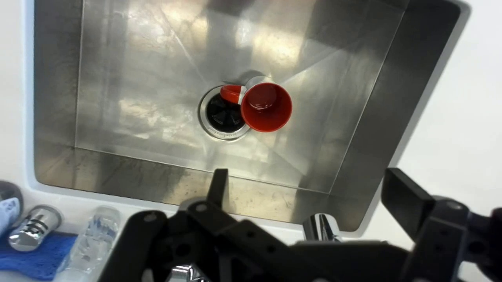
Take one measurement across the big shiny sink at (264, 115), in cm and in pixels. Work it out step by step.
Real span: about 59.0 cm
Edges: (35, 115), (411, 115)
Span in the image = 411 - 35 = 376 px
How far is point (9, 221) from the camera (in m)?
0.39
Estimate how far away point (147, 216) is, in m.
0.11
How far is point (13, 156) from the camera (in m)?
0.41
